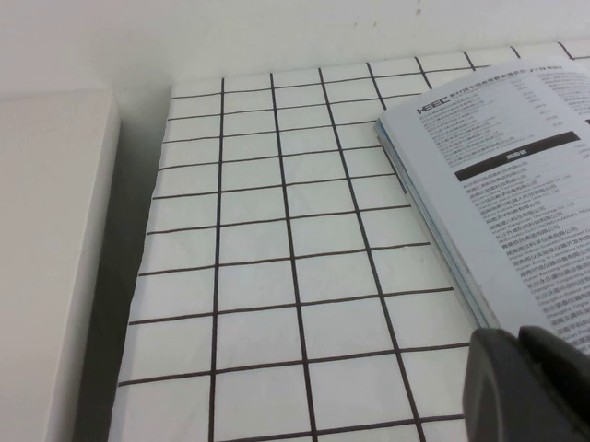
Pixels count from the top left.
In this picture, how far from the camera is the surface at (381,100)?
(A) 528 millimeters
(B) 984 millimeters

A

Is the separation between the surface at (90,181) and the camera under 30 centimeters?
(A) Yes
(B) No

B

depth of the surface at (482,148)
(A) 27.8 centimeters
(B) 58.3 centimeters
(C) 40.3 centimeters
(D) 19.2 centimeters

C

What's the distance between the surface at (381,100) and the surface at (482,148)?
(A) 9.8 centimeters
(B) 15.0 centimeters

B

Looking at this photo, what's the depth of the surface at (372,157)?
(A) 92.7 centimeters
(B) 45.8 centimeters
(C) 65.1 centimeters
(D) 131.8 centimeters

B

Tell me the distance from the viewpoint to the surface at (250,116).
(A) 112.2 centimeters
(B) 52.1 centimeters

B

